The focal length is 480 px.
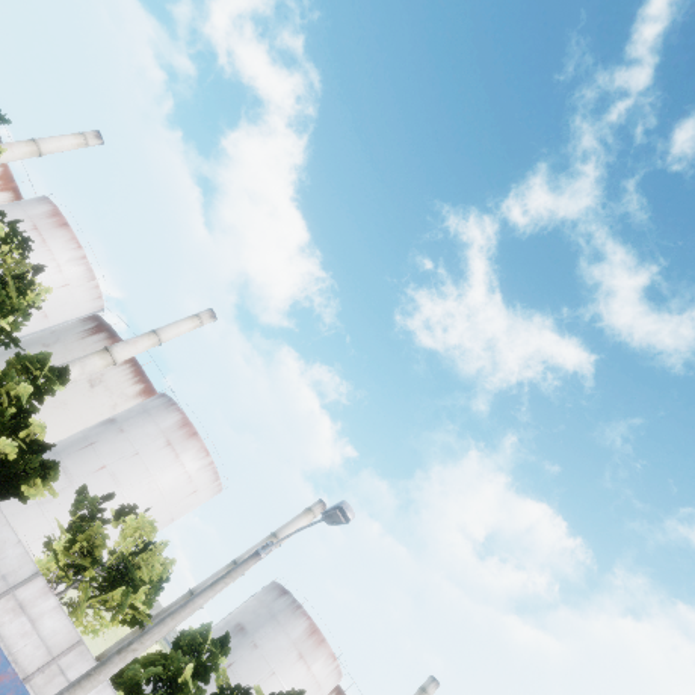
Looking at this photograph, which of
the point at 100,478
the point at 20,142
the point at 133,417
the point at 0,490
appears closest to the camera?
the point at 0,490

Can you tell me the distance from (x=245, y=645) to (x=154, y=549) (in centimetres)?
3251

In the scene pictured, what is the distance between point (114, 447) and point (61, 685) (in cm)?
3292

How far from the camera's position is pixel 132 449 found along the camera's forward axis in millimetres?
47596

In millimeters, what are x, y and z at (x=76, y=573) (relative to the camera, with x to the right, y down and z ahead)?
(-10749, 9139, 19414)

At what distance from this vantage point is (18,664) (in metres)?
16.6

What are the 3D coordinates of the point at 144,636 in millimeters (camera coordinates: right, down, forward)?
(-4299, 6217, 10139)

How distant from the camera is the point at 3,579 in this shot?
56.8 feet

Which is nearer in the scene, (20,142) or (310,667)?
(310,667)

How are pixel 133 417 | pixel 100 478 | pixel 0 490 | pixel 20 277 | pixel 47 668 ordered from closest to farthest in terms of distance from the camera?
1. pixel 47 668
2. pixel 0 490
3. pixel 20 277
4. pixel 100 478
5. pixel 133 417

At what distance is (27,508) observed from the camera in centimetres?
4270

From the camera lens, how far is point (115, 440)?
47.9 metres

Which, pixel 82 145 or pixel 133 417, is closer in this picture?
pixel 133 417

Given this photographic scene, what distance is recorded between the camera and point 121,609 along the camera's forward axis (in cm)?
2000

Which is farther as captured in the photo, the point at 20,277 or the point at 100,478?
the point at 100,478

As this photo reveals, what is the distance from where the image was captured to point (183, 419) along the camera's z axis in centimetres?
5056

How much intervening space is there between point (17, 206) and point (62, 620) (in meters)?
48.1

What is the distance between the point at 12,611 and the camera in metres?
17.1

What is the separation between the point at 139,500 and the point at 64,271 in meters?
24.6

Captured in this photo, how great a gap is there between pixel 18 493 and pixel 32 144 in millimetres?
45697

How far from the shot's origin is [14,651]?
16667 millimetres

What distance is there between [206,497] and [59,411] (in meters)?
41.3

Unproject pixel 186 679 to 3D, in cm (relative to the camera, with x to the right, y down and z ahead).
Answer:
(-743, 1551, 2180)
